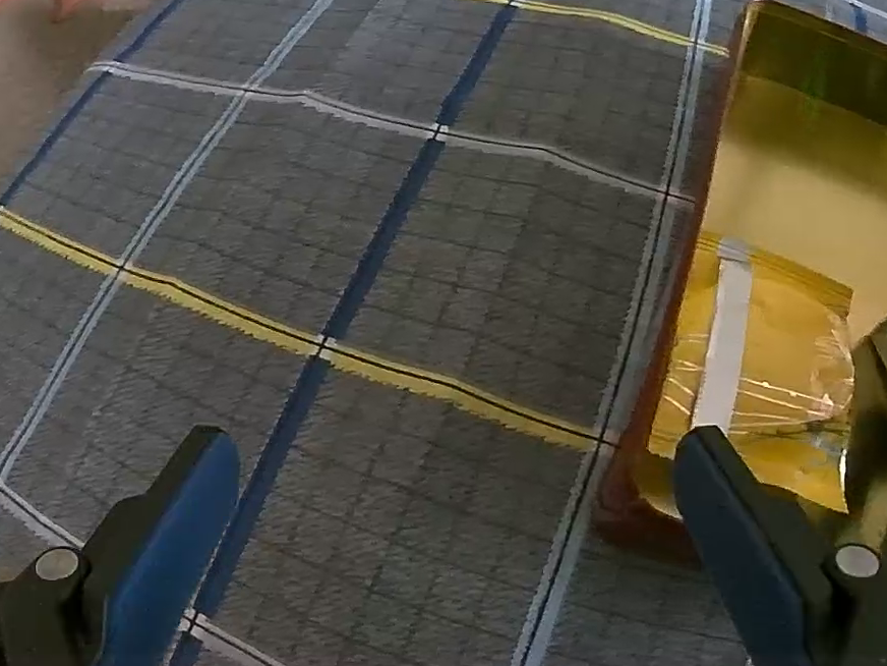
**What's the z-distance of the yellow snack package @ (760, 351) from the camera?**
0.188 m

